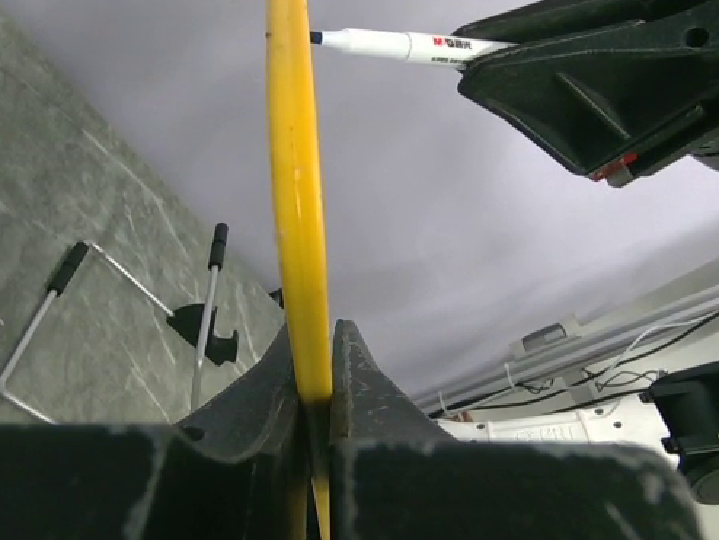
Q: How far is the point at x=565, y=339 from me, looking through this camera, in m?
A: 0.822 metres
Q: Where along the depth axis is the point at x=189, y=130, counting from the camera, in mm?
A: 590 millimetres
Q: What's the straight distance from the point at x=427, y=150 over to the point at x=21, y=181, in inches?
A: 15.6 inches
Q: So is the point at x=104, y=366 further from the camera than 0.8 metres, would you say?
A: no
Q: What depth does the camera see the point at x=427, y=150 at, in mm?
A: 633 millimetres
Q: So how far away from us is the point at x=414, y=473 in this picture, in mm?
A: 39 millimetres
